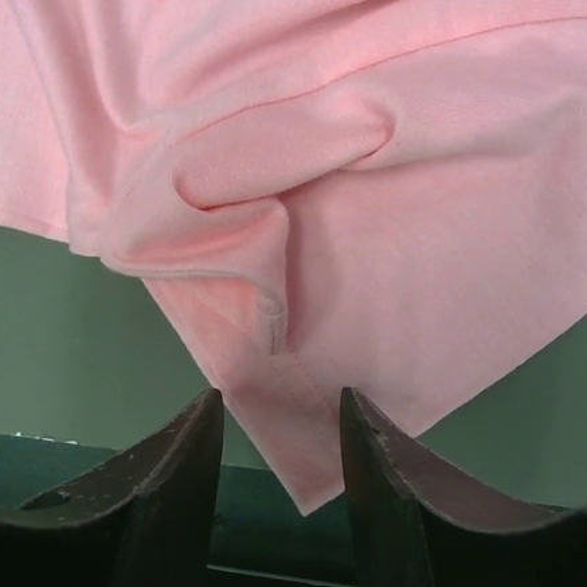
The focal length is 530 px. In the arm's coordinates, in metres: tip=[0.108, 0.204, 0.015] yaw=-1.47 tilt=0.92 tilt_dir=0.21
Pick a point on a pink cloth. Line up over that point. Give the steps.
Pink cloth: at (379, 198)
Where the gripper would land: (285, 395)
Offset right in the picture ≈ 0.028 m
Offset up in the picture ≈ 0.057 m
Picture right, in the arm's axes = (cos(yaw), sin(yaw)) = (cos(-1.47), sin(-1.47)) = (0.101, -0.995)
Picture up, in the arm's axes = (-sin(yaw), cos(yaw)) = (0.995, 0.101)
Move = offset right × picture right + offset up × picture up = 0.028 × (0.101, -0.995) + 0.057 × (0.995, 0.101) = (0.060, -0.022) m
Target = tip + move = (0.108, 0.204) + (0.060, -0.022) = (0.168, 0.182) m
Distance to move = √(0.060² + (-0.022)²) = 0.064 m
Lined up before the move (within 0.02 m)? 0.064 ≥ 0.02, so no
